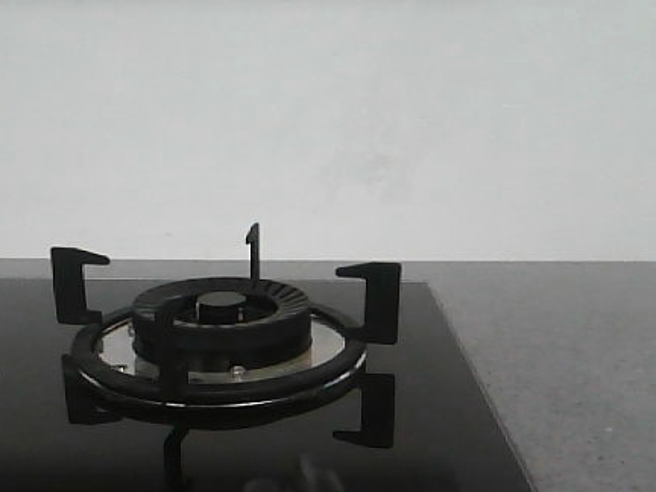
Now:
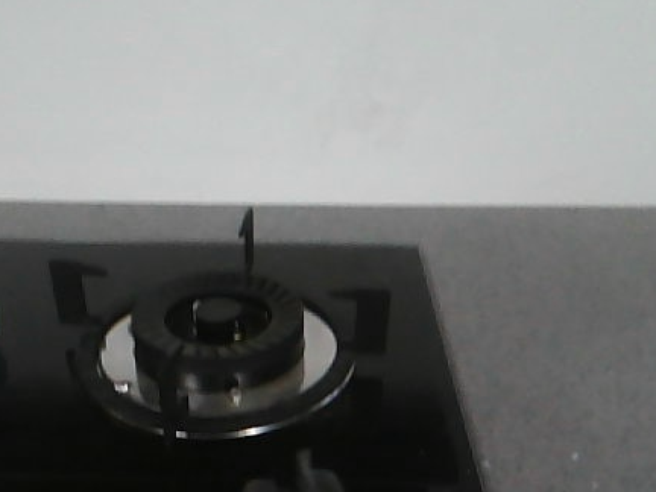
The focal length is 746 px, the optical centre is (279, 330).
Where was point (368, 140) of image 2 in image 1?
[373, 197]
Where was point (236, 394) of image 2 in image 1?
[238, 370]
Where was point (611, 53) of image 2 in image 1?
[605, 111]
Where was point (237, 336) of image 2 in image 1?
[241, 318]
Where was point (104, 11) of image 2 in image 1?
[121, 73]
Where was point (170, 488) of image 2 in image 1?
[165, 445]
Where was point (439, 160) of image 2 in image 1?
[444, 217]
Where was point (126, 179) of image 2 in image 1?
[135, 238]
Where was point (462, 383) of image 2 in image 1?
[480, 375]
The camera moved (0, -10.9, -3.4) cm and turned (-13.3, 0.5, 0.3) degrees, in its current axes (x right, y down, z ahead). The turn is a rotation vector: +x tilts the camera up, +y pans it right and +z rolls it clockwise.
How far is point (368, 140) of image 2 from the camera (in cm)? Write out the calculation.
In image 1: (373, 197)
Lens distortion: small
Without the rotation = (373, 197) rotated by (13.3, -0.5, -0.3) degrees = (372, 7)
Disparity in y = 7 − 140 = -133 px
Pixels from centre = 7 − 330 = -323 px
Depth = (focal length × move down − pixels from centre × move ahead) / disparity = (746 × (-10.9) − (-323) × (-3.4)) / (-133) = (-8131.4 − 1098.2) / (-133) = -9229.6 / (-133) = 69.4 cm
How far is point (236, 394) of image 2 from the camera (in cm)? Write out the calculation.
In image 1: (238, 370)
Lens distortion: small
Without the rotation = (238, 370) rotated by (13.3, -0.5, -0.3) degrees = (231, 196)
Disparity in y = 196 − 394 = -198 px
Pixels from centre = 196 − 330 = -134 px
Depth = (focal length × move down − pixels from centre × move ahead) / disparity = (746 × (-10.9) − (-134) × (-3.4)) / (-198) = (-8131.4 − 455.6) / (-198) = -8587 / (-198) = 43.4 cm
